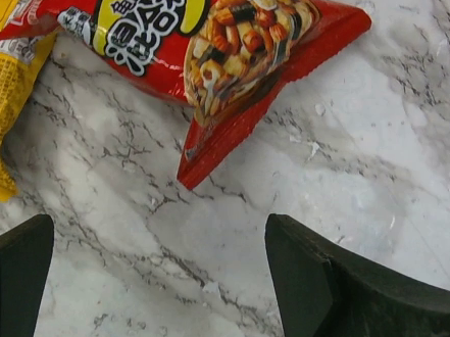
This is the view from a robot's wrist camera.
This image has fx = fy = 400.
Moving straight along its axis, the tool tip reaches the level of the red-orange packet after 6.1 cm.
